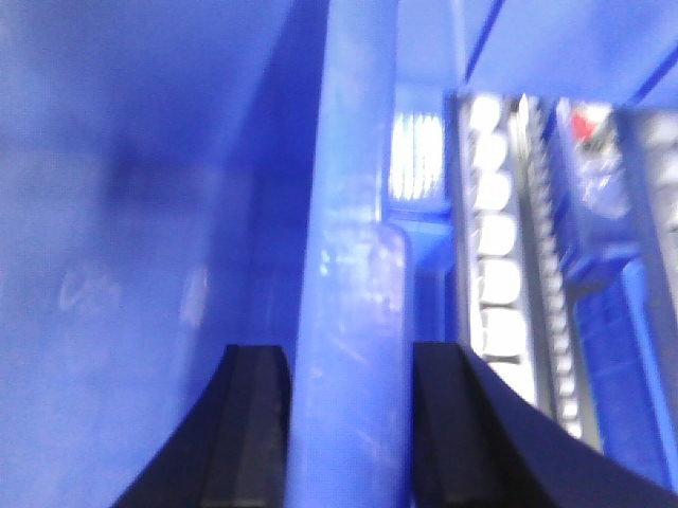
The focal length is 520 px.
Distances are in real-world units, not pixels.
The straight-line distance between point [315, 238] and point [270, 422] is 44 mm.
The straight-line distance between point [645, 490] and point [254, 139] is 241 mm.
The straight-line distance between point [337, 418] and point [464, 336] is 272 mm.
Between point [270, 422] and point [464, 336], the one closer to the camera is point [270, 422].
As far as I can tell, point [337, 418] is 99 mm from the camera.
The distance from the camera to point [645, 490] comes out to 64 mm.
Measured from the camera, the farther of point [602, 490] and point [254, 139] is point [254, 139].
